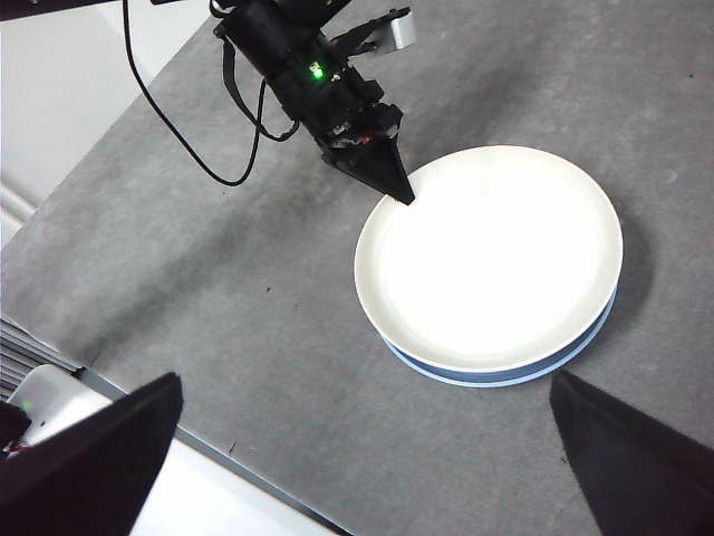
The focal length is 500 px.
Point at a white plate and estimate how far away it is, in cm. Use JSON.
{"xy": [484, 276], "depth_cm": 41.8}
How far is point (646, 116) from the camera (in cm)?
46.9
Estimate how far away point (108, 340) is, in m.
0.56
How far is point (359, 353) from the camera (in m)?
0.44
